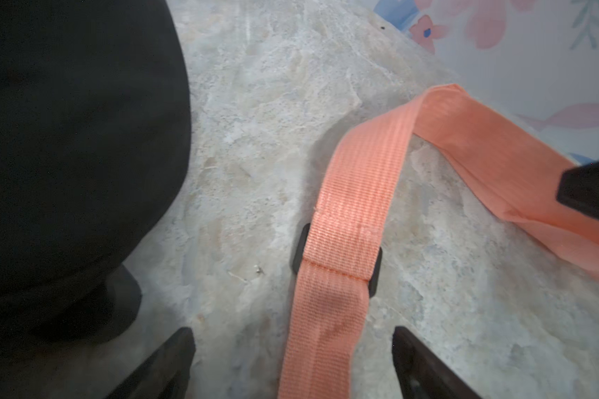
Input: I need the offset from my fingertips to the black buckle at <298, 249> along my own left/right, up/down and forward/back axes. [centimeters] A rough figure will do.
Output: right 0 cm, up 1 cm, forward 5 cm
